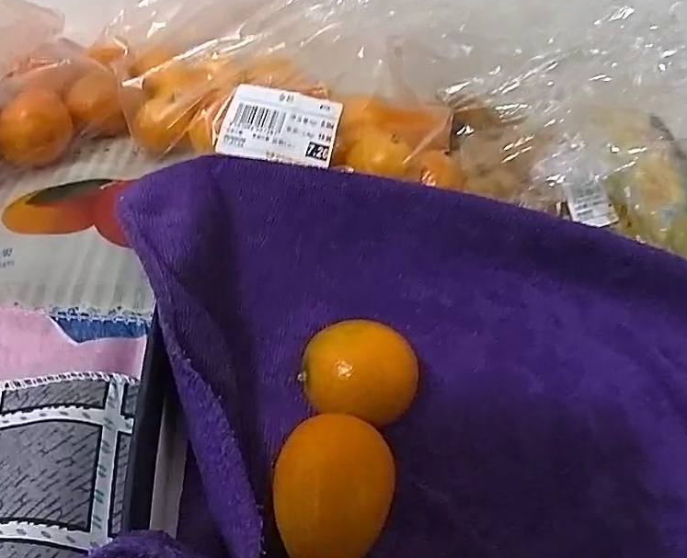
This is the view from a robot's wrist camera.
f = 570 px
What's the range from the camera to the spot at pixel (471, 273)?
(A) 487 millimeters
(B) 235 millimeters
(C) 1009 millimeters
(B)
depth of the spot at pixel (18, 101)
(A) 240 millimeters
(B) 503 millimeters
(A)
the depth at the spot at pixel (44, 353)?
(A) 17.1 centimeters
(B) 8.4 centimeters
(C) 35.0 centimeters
(A)
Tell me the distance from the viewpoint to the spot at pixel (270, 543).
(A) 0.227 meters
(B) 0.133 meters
(B)
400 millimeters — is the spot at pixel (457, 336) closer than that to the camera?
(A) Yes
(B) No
(A)
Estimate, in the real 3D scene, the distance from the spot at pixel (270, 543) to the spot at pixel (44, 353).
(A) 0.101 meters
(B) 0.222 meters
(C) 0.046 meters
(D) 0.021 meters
(A)
